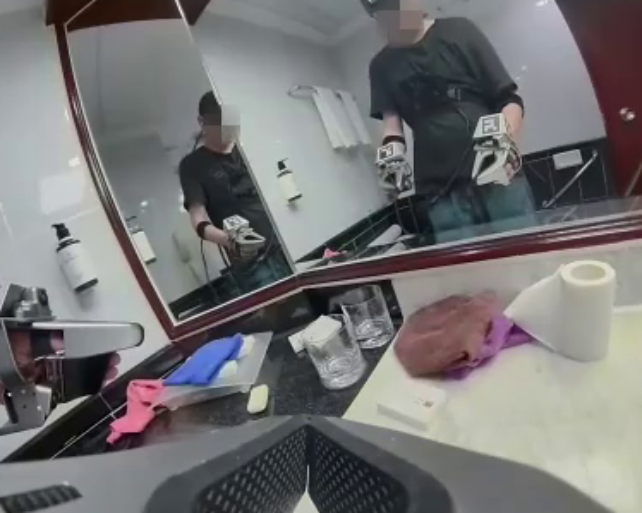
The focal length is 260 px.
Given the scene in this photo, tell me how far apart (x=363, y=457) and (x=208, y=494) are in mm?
44

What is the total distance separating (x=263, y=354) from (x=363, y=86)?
6.017ft

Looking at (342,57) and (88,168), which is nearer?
(88,168)

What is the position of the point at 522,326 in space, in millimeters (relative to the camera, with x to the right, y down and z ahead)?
(270, 88, 288)

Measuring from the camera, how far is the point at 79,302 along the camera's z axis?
464 mm

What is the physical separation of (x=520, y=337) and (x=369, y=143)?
5.002 ft

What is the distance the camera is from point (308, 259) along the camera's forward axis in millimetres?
1078

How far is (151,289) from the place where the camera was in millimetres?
591

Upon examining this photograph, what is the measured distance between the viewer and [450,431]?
0.225 metres

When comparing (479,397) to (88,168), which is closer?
(479,397)

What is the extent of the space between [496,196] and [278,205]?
0.801 metres

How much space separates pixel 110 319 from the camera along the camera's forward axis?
512 millimetres

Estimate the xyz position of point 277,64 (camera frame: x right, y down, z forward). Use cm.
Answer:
(-21.3, -99.0, 117.0)

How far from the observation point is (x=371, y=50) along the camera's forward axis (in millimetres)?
1519

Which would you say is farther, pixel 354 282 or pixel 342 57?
pixel 342 57

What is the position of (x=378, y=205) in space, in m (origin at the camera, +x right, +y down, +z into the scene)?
(0.371, -0.335, 1.651)

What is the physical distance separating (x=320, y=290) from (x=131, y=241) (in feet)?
1.638

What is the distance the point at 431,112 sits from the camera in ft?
2.732

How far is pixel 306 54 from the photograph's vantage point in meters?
1.380

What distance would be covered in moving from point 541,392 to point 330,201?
114.9cm

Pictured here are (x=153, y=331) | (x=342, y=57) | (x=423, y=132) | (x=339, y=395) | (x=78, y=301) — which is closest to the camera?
(x=339, y=395)

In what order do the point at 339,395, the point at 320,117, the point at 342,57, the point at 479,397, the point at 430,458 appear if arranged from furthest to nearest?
1. the point at 342,57
2. the point at 320,117
3. the point at 339,395
4. the point at 479,397
5. the point at 430,458

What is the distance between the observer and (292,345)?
55.1 centimetres
